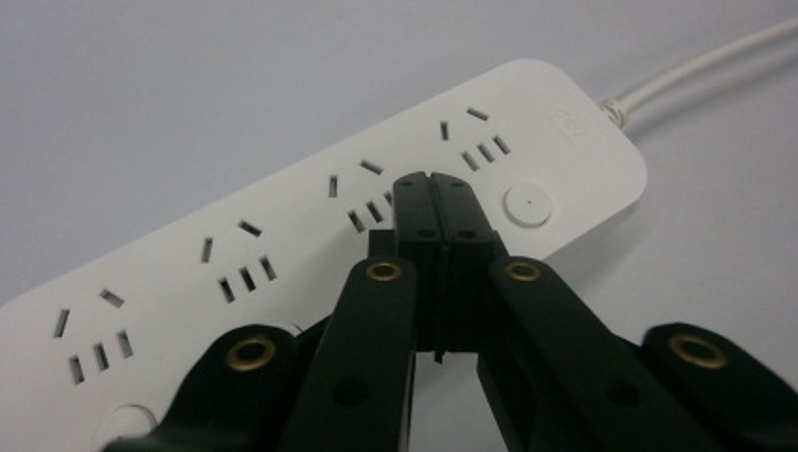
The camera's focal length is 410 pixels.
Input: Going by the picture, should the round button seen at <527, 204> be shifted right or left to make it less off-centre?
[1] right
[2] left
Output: [2]
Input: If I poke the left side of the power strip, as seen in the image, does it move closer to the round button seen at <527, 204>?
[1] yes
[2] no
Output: [1]
